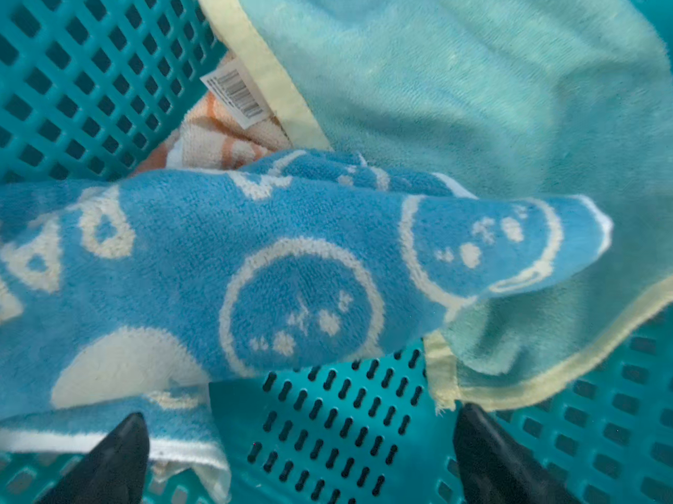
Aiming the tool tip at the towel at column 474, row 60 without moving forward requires 83 millimeters to the right and 77 millimeters up.
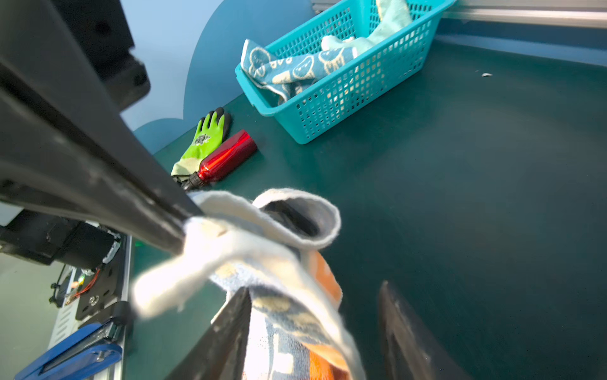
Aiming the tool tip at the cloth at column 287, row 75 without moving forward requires 30 millimeters to the left and 61 millimeters up.
